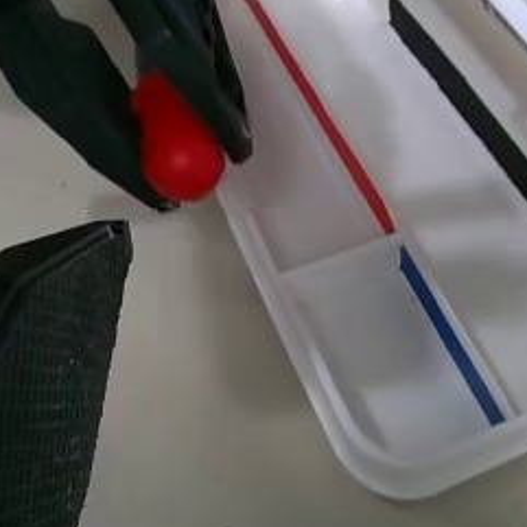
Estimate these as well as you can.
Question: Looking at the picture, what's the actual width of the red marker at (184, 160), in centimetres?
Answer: About 1.5 centimetres, judging by the image.

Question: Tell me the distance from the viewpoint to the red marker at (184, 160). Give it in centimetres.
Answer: I'd estimate 18.7 centimetres.

